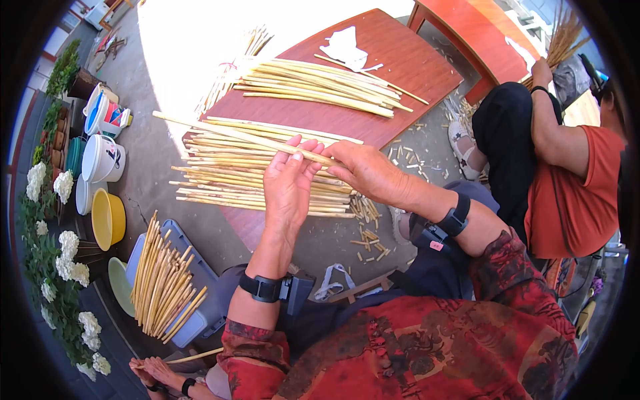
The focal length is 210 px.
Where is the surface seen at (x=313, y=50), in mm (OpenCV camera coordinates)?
(-21, -468, 528)

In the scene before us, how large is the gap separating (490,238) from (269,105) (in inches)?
23.76

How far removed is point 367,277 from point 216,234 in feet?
2.013

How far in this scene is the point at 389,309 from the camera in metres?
0.284

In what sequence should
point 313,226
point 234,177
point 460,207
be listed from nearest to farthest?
point 460,207 < point 234,177 < point 313,226

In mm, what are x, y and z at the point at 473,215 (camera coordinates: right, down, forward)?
(215, 24, 230)

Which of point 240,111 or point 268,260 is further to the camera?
point 240,111

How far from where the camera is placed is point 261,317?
0.803 ft

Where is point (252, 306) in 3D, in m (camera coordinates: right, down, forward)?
(-0.095, 0.151, 0.247)

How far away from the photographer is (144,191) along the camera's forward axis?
0.788m

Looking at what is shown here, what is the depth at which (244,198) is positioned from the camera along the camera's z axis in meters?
0.519

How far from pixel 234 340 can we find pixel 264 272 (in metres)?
0.118

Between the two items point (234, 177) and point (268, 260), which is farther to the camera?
point (234, 177)

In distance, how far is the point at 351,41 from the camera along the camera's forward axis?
517mm

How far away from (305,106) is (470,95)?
2.463 ft

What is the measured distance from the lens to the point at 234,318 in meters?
0.246

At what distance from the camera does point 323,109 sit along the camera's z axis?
1.737 feet

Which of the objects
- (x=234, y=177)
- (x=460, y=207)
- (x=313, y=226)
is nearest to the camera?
(x=460, y=207)

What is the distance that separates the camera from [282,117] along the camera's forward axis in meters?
0.531

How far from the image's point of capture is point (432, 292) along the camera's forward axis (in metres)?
0.343

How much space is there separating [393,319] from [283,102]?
570mm

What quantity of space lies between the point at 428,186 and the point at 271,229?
22.2 centimetres
